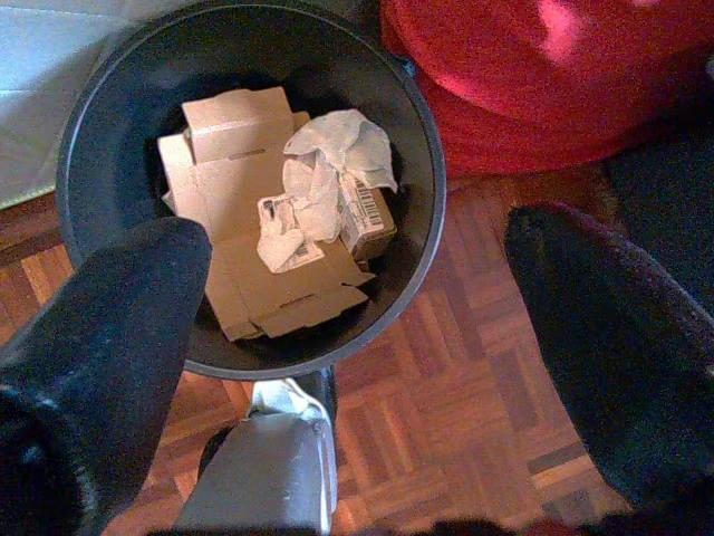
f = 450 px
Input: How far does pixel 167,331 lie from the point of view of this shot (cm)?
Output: ~8 cm.
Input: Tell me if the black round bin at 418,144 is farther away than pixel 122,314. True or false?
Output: True.
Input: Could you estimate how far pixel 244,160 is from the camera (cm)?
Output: ~45 cm.
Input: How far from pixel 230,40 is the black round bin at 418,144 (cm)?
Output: ~19 cm.
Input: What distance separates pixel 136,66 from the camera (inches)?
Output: ~14 in.
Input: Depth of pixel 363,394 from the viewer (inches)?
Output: ~26 in.
